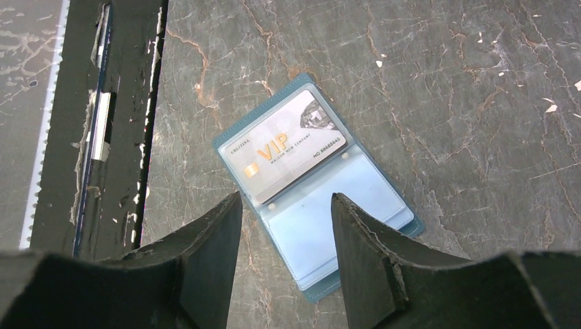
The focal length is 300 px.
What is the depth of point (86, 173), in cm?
28.8
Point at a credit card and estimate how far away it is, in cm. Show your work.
Position in the image: (295, 137)
Opposite edges: (239, 178), (327, 116)
Apparent size = √((327 − 239)² + (178 − 116)²) = 108 px
Real size ≈ 8.7 cm
Distance = focal length × real size ÷ apparent size = 300 × 8.7 ÷ 108 = 24.2 cm
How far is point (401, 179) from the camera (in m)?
0.23
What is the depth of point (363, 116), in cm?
24.3
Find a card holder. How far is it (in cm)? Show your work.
Position in the image: (293, 214)
Opposite edges: (263, 225), (365, 149)
Apparent size = √((365 − 263)² + (225 − 149)²) = 127 px
Real size ≈ 10.0 cm
Distance = focal length × real size ÷ apparent size = 300 × 10.0 ÷ 127 = 23.6 cm
